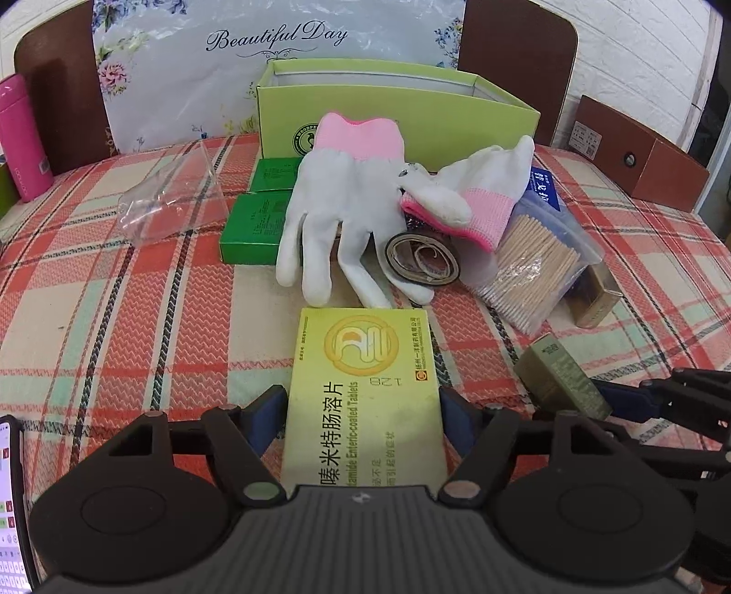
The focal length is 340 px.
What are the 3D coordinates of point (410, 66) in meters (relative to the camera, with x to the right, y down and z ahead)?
(0.064, -0.311, 0.351)

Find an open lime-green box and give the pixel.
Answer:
(397, 119)

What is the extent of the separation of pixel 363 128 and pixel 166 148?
0.941 feet

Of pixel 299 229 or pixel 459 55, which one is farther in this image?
pixel 459 55

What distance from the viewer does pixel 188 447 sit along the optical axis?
8.7 centimetres

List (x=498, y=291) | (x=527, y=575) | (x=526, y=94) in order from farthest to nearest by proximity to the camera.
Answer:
(x=526, y=94), (x=498, y=291), (x=527, y=575)

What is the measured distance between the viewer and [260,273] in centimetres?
21.4

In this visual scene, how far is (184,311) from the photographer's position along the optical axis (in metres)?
0.190

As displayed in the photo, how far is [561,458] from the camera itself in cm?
6.2

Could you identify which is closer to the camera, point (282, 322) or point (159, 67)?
point (282, 322)

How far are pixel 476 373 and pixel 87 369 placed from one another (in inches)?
9.01

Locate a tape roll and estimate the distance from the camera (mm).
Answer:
(421, 260), 199 mm

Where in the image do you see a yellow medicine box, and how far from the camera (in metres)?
[360,347], 0.152 metres

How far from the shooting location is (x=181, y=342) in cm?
17.5

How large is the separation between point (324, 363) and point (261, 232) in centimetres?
11.1

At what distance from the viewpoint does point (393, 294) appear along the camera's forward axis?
0.209 meters

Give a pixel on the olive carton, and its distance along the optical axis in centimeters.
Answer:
(562, 384), 14.9 centimeters

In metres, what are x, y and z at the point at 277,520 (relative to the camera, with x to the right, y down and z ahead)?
(-0.015, 0.038, 0.052)

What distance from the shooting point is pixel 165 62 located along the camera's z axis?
28.3 cm

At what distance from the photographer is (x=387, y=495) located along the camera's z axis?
0.198ft

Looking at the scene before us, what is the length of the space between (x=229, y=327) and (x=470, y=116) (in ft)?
0.903
